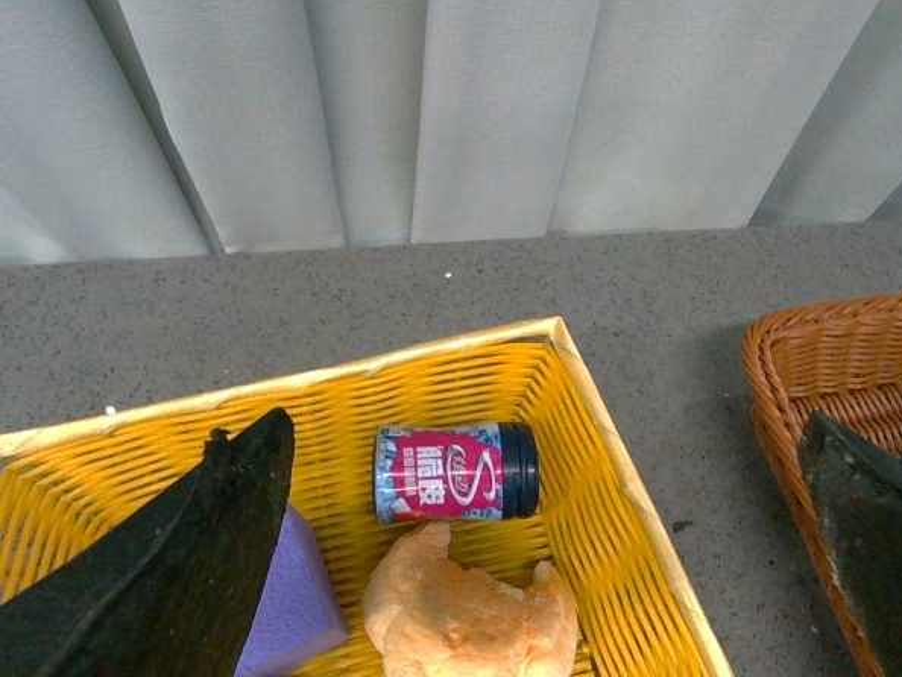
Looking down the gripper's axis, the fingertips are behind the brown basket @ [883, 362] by 0.236 m.
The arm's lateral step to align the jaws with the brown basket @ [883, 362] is 0.241 m right.
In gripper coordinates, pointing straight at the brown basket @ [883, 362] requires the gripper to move down.
